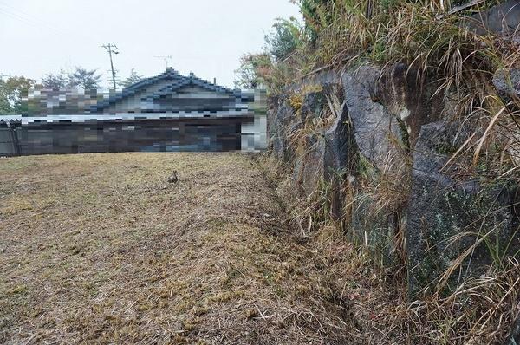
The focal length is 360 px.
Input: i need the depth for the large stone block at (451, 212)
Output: The camera is 2.49 m from the large stone block at (451, 212).
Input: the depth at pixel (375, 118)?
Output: The depth is 3.52 m.
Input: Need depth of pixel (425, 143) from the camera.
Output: 2.68 m from the camera.
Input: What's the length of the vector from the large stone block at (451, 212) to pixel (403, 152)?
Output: 0.74 m or so.
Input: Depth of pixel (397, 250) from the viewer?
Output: I'd estimate 2.98 m.
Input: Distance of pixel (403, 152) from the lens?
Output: I'd estimate 3.07 m.
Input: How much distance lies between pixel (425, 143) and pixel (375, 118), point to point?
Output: Close to 0.90 m.
